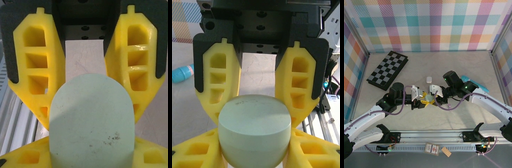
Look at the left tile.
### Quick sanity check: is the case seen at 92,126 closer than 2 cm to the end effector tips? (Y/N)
N

